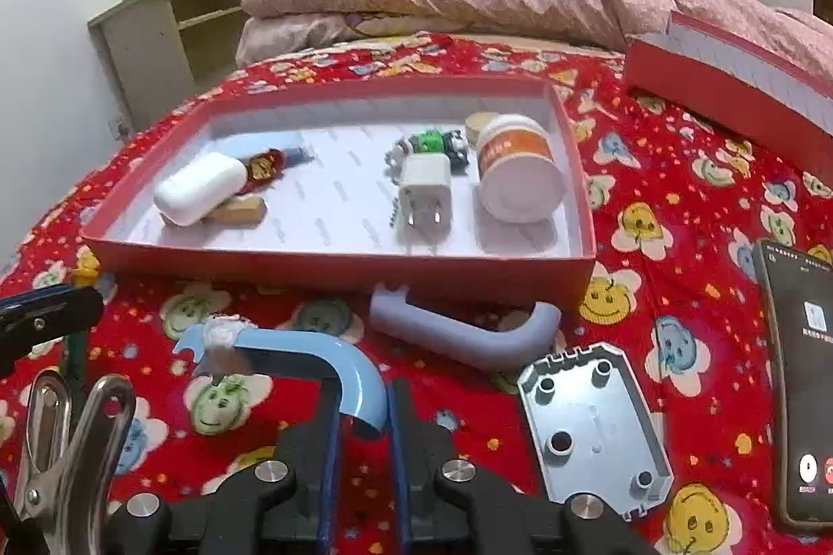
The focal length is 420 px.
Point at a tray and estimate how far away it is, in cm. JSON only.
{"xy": [341, 269], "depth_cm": 17.0}
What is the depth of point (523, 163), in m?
0.171
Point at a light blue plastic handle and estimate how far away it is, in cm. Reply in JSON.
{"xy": [300, 354], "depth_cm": 12.0}
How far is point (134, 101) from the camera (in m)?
1.297
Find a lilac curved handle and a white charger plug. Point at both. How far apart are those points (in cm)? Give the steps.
Lilac curved handle: at (463, 334), depth: about 14.7 cm
White charger plug: at (426, 198), depth: about 19.6 cm
Difference across the image: about 5.9 cm
Depth difference = 19.6 - 14.7 = 4.9 cm
Distance = sqrt(difference across the image^2 + depth difference^2) = sqrt(5.9^2 + 4.9^2) = 7.7 cm
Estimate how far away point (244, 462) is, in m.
0.144
